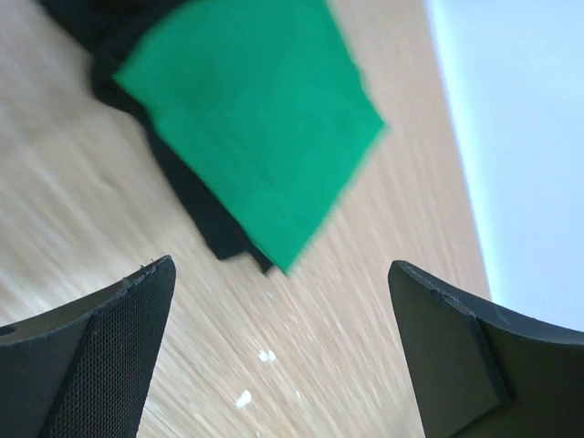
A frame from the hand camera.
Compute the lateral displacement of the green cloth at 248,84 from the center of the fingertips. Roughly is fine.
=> That's 0.03m to the left.
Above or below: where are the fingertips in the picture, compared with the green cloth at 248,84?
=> The fingertips appear below the green cloth at 248,84 in the picture.
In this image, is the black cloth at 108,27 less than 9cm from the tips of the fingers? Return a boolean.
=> false
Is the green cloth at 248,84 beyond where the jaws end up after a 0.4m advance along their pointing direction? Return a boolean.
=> false
